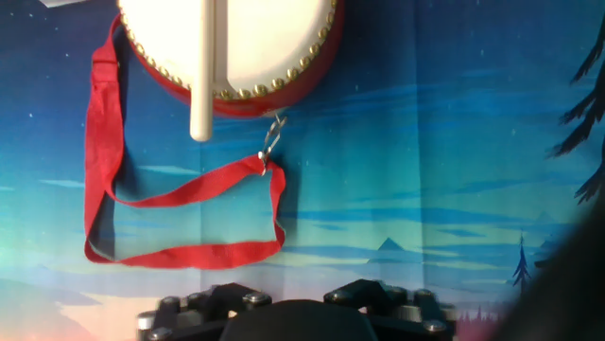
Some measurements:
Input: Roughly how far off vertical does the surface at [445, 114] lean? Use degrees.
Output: 90
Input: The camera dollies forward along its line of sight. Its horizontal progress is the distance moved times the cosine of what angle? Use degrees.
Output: 89
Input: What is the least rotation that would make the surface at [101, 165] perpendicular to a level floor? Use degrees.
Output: 82
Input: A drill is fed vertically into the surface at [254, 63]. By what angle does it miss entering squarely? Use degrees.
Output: 8
